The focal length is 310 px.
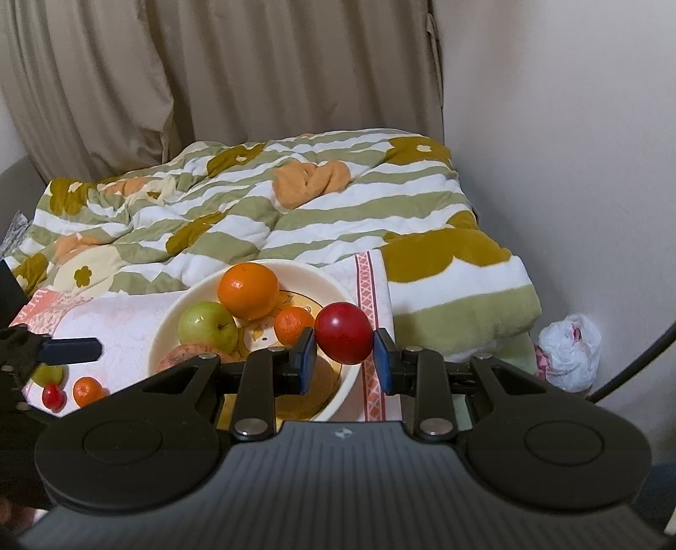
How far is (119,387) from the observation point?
25.1 centimetres

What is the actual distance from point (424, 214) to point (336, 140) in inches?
22.57

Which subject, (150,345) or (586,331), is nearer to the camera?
(150,345)

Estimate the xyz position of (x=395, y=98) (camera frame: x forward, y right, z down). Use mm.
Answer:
(1237, 232, -704)

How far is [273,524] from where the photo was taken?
0.03 meters

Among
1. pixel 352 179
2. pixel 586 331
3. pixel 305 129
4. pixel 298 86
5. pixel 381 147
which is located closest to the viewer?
pixel 586 331

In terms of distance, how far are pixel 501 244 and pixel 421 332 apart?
1.976 ft

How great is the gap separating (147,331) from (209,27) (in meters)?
1.26

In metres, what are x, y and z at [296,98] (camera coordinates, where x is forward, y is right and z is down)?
(1.204, -0.193, -0.685)

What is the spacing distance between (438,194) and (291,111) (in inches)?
33.11

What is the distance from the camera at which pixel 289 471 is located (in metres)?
0.04

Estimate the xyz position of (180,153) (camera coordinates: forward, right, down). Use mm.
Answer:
(1196, -706, -466)

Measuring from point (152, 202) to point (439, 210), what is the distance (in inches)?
34.81

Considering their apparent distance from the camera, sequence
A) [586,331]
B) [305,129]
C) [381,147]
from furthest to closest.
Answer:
[305,129], [381,147], [586,331]

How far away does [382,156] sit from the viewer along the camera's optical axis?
3.019ft

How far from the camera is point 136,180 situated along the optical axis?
100.9 cm

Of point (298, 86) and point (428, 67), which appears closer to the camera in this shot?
point (428, 67)

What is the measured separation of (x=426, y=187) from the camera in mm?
755

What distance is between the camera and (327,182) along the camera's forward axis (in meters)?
0.84

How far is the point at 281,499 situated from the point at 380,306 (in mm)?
262

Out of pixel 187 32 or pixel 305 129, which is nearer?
pixel 187 32

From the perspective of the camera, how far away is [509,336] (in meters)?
0.41

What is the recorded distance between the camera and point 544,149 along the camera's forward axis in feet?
1.84
